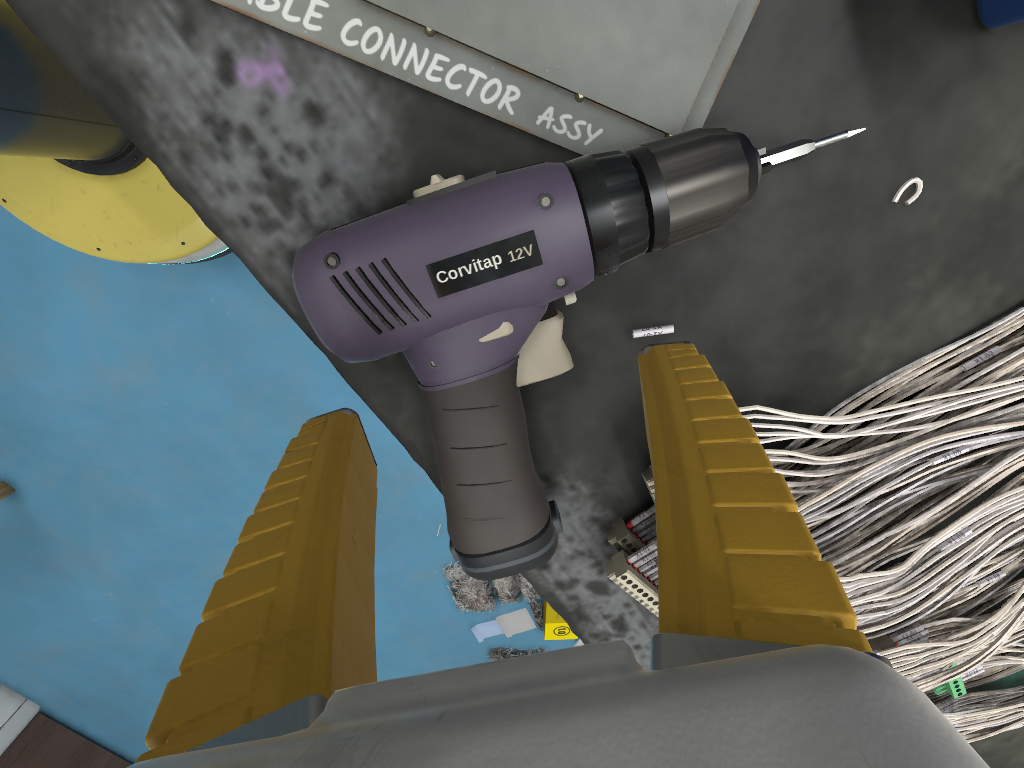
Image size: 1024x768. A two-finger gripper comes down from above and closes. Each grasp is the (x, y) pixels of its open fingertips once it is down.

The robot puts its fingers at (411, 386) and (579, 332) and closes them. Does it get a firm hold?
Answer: Yes

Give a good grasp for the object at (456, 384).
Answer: [[421, 415], [581, 346]]

